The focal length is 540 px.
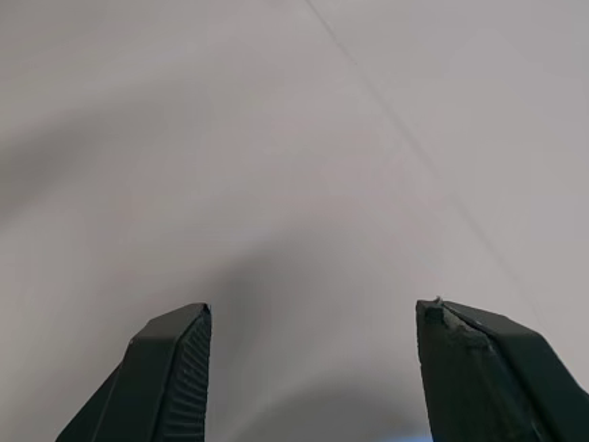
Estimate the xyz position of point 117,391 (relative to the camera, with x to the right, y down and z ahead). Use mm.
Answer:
(-23, 22, 67)

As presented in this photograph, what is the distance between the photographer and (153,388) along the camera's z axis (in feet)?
0.218

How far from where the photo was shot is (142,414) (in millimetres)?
63

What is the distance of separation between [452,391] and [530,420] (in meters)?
0.020

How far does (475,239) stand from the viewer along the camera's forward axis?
1.012ft

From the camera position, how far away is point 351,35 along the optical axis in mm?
315

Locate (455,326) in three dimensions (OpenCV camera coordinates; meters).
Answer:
(0.025, 0.017, 0.085)

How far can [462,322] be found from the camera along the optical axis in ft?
0.278

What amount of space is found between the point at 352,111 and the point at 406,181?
0.156 ft

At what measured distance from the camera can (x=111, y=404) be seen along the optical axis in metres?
0.065

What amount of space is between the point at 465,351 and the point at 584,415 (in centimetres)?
1.8

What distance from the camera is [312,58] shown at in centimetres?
29.1

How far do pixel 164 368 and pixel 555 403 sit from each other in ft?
0.161

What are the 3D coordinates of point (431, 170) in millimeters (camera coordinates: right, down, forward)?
(77, -28, 311)

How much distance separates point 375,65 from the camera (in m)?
0.317

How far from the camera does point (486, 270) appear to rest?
30.3 cm
